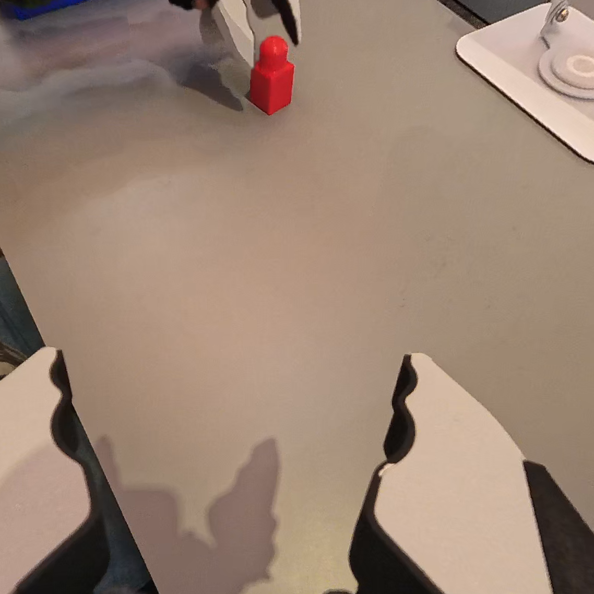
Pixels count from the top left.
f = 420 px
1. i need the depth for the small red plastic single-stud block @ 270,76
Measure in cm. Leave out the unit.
45
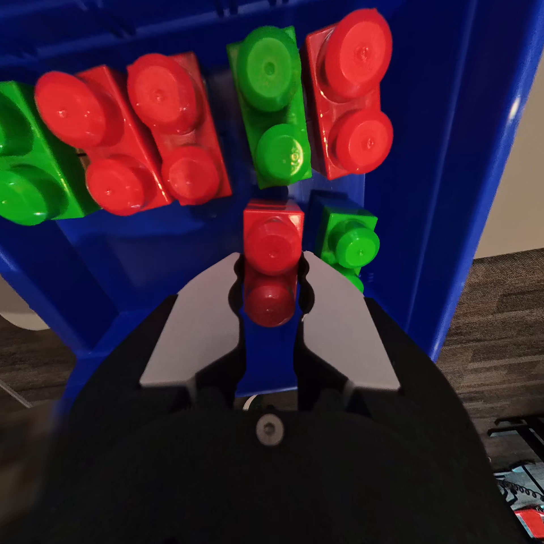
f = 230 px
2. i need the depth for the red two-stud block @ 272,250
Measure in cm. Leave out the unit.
10
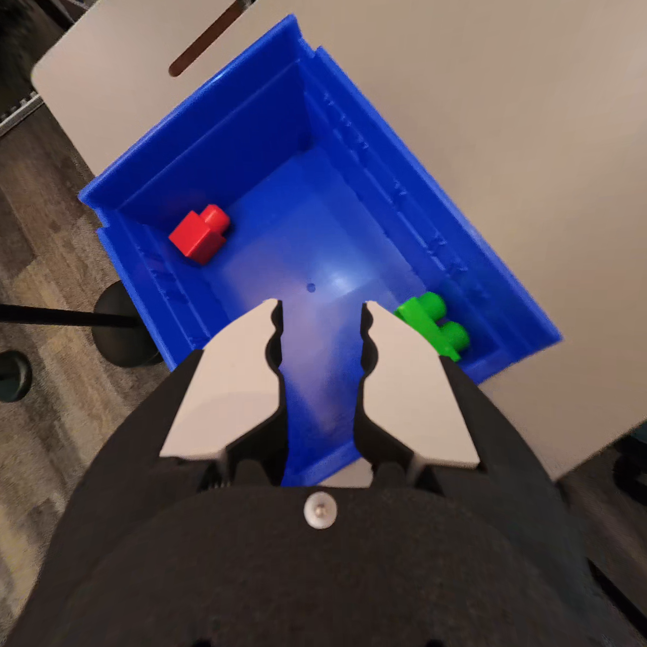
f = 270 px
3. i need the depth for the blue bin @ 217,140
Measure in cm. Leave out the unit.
23
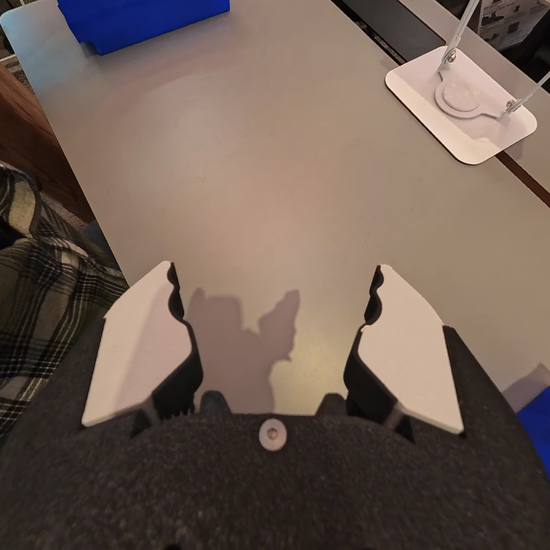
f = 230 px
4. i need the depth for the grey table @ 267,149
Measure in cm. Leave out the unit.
37
